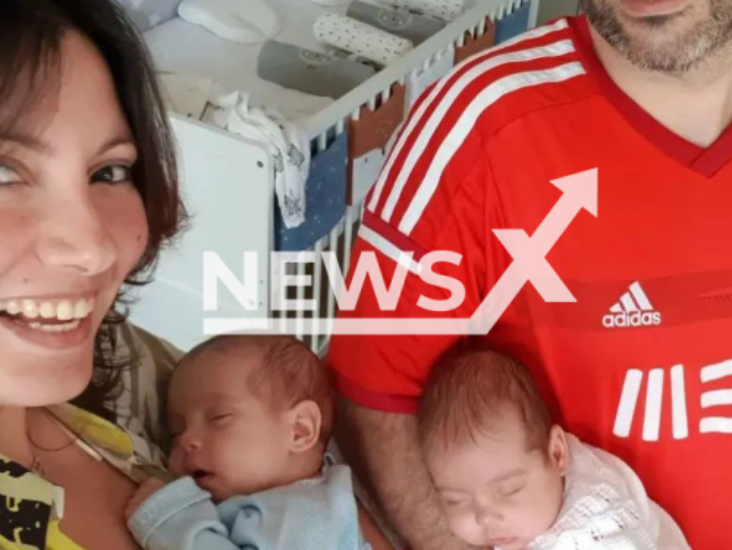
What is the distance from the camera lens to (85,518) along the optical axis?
0.85 meters

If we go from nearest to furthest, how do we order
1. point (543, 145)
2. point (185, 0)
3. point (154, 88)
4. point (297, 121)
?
point (154, 88)
point (543, 145)
point (297, 121)
point (185, 0)

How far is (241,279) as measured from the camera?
6.40 feet

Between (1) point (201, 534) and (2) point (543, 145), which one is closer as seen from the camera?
(1) point (201, 534)

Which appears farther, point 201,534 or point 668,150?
point 668,150

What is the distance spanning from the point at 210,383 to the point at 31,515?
1.34 feet

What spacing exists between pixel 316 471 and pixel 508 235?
0.37 m

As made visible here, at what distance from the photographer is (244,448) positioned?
1.08m

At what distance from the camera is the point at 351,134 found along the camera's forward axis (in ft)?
6.71

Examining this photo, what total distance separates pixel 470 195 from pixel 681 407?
1.23 feet

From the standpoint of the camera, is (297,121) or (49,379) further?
(297,121)

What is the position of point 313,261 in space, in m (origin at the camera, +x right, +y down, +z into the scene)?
(-0.12, -0.03, 2.09)

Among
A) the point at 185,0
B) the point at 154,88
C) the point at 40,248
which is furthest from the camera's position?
the point at 185,0

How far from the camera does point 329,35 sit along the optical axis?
2.38 m

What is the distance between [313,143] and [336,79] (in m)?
0.32

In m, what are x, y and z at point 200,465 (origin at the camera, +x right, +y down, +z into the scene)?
(-0.19, 0.22, 1.07)

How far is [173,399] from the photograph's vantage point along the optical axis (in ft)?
3.66

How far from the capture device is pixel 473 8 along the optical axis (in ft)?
8.23

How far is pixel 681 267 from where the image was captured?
1109 mm

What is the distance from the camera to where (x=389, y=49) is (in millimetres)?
2308

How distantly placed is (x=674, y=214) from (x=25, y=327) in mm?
755

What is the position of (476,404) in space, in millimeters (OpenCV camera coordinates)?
(134, 157, 1109)

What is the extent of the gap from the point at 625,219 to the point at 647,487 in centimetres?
35
